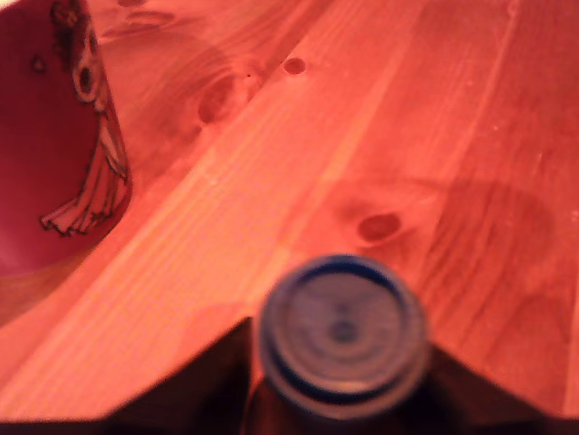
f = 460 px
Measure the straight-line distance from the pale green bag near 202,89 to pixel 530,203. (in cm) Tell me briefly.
I can't find the pale green bag in this picture.
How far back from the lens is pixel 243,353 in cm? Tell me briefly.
That's 10.9 cm.
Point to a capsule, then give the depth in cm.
341,334, 9.3 cm
